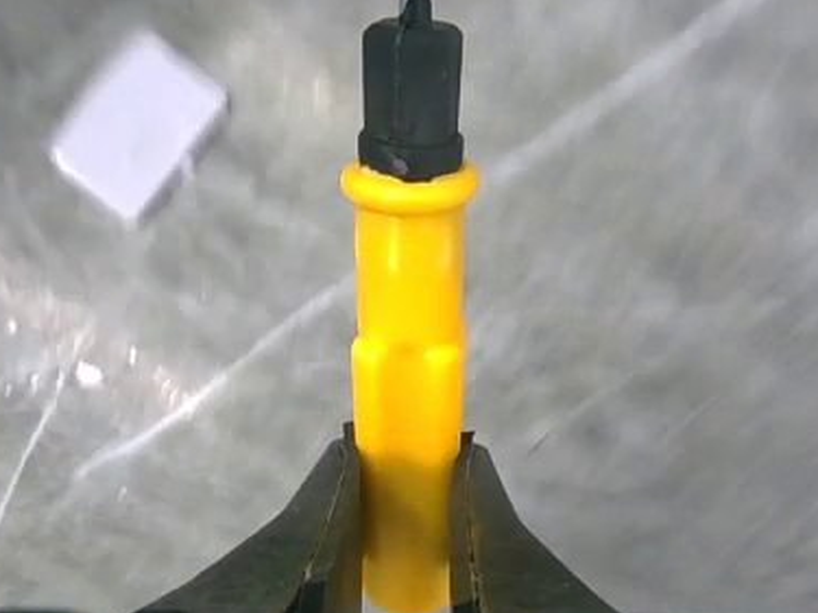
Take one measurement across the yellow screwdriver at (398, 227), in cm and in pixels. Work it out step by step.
Physical span ≈ 1.5 cm
Edges: (356, 227), (463, 227)
Span in the image = 463 - 356 = 107 px
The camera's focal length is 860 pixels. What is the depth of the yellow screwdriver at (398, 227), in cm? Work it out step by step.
Depth = focal length × physical span / span in the image = 860 × 1.5 / 107 = 12.1 cm
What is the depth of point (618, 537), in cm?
27.2
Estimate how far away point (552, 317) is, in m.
0.27
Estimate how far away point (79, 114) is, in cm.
25.5
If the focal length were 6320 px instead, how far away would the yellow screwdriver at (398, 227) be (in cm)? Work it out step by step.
Depth = focal length × physical span / span in the image = 6320 × 1.5 / 107 = 88.6 cm
